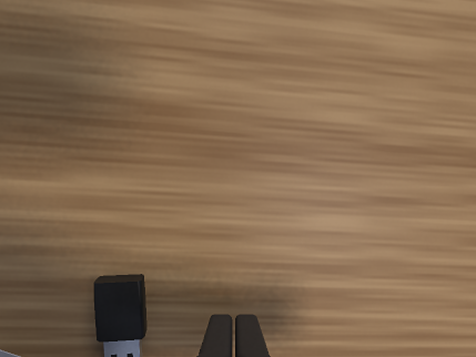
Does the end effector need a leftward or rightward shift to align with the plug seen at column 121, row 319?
left
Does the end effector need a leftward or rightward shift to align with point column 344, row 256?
right
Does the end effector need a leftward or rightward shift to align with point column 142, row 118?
left
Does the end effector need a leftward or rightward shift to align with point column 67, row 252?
left
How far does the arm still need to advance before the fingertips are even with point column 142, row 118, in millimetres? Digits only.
13
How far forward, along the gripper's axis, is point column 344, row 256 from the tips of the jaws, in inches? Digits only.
0.8
